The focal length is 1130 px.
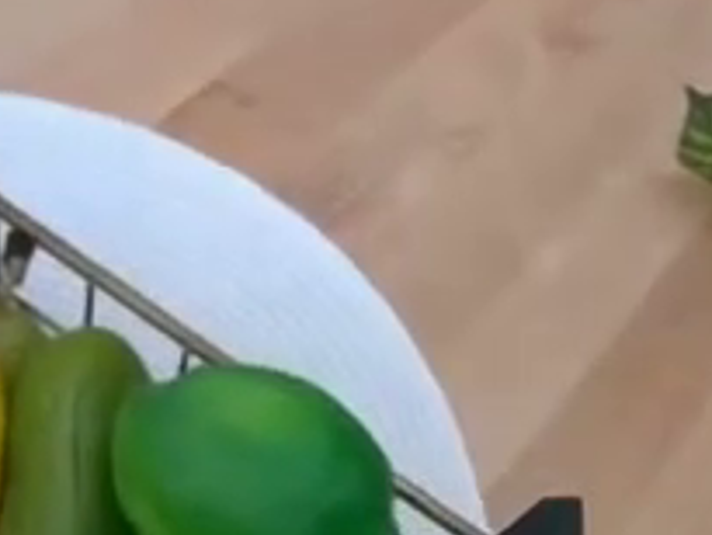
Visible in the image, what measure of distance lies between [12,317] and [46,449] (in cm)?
4.5

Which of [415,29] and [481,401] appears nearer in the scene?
[481,401]

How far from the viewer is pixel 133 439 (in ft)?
0.855

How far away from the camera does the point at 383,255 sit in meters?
0.452

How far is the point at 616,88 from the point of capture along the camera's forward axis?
0.505m

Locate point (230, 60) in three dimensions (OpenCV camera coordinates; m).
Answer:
(-0.047, -0.082, 0.480)

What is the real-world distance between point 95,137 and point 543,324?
0.598ft

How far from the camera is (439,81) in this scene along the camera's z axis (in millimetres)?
492

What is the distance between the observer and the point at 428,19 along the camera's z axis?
1.655ft

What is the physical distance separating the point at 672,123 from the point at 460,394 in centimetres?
17.0

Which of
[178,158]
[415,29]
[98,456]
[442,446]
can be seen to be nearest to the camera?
[98,456]

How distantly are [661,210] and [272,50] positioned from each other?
0.175 metres

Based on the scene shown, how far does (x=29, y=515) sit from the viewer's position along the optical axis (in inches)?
10.81

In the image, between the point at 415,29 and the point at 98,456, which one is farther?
the point at 415,29

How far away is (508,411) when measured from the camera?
1.407ft

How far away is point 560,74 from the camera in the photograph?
19.84 inches

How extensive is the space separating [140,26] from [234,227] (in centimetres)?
9.6

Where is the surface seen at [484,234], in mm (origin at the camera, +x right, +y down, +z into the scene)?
(53, -13, 462)

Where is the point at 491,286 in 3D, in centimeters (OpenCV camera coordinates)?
(5.5, 0.8, 45.2)

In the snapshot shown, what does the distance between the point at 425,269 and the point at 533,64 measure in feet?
0.382

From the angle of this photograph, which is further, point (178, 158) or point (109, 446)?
point (178, 158)

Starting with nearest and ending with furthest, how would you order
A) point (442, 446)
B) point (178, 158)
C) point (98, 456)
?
point (98, 456)
point (442, 446)
point (178, 158)

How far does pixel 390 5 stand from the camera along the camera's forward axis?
505 mm
